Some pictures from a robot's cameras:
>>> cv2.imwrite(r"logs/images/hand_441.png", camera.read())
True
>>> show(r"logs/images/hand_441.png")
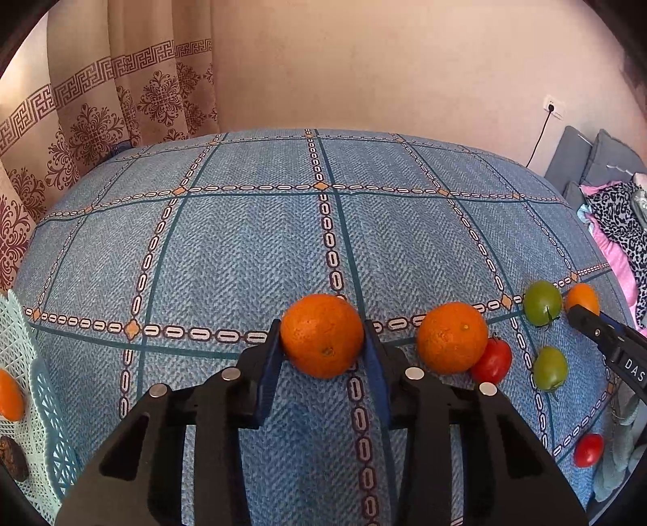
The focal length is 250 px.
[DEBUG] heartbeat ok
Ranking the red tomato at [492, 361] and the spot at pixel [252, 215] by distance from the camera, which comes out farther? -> spot at pixel [252, 215]
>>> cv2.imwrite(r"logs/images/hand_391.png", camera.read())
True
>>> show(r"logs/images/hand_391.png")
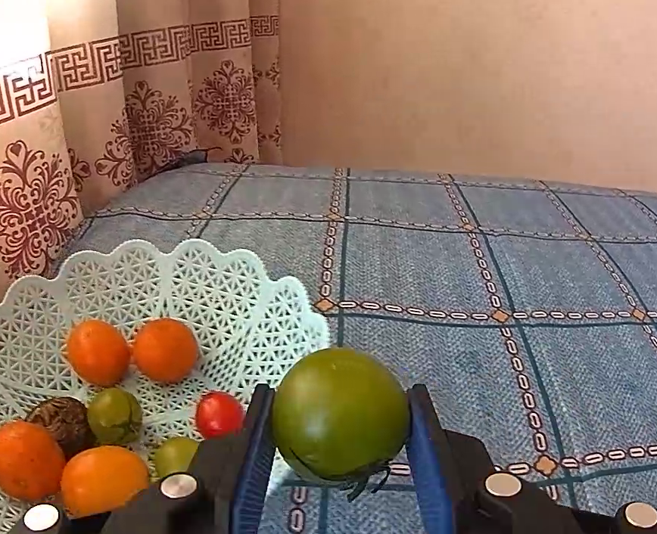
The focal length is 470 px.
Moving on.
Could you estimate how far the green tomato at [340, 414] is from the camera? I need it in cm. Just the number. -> 10.0
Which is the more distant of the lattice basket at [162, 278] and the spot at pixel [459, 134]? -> spot at pixel [459, 134]
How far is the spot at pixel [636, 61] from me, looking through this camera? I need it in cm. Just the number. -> 93.2
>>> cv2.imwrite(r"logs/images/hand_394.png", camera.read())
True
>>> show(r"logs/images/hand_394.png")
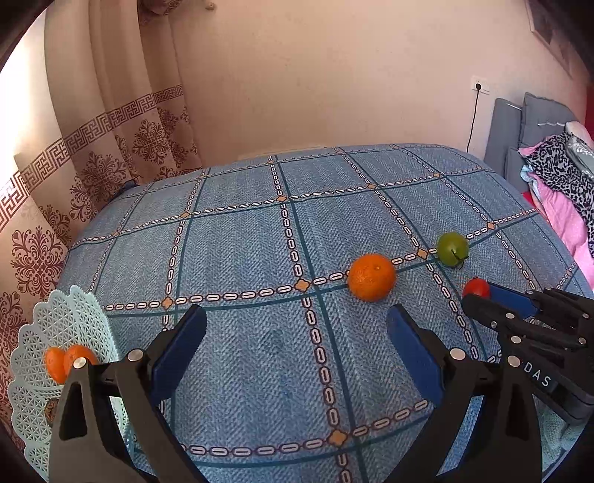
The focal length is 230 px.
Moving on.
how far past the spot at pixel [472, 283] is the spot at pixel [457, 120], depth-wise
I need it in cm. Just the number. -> 74.2
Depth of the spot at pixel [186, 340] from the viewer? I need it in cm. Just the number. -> 8.6
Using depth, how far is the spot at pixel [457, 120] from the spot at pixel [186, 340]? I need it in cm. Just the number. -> 143.1
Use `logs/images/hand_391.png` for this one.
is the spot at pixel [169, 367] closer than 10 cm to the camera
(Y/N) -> N
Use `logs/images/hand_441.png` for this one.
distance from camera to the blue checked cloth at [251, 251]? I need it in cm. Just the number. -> 15.7
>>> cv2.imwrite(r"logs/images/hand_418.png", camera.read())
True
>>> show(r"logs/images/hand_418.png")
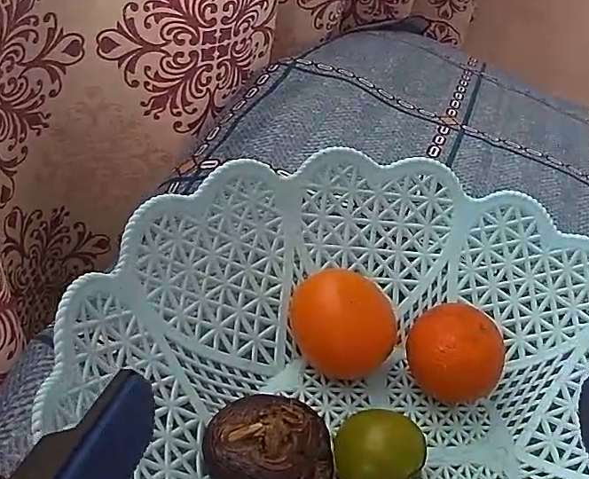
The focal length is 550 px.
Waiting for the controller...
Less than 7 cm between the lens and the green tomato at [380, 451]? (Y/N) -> N
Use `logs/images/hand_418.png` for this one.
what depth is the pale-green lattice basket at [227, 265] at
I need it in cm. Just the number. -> 20.2
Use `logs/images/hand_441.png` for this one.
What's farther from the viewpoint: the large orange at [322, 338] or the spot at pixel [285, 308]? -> spot at pixel [285, 308]
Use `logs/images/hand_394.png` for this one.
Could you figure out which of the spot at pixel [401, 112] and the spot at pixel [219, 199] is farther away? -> spot at pixel [401, 112]
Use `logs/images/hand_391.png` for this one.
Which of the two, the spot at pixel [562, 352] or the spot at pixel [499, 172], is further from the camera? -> spot at pixel [499, 172]
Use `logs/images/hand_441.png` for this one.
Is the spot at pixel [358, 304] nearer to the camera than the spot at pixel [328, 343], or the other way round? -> spot at pixel [328, 343]
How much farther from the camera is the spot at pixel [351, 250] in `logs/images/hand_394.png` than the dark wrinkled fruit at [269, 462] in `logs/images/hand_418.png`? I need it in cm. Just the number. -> 6.5
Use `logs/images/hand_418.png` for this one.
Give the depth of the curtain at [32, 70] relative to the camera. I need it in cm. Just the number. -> 27.6
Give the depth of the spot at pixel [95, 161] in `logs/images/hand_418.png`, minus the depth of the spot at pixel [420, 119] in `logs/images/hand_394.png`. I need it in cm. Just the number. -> -55.4
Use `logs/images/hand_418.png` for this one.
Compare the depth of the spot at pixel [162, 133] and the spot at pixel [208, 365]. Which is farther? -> spot at pixel [162, 133]
